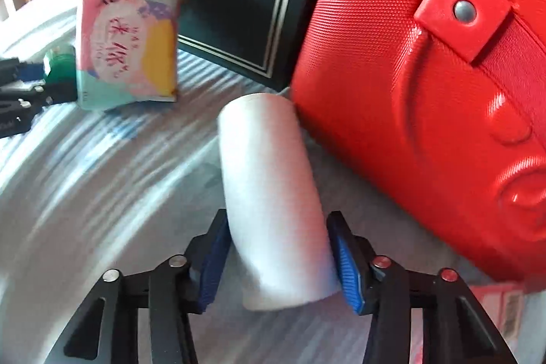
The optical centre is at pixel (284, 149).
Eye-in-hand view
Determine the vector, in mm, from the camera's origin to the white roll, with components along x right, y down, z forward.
(-2, 25, 95)

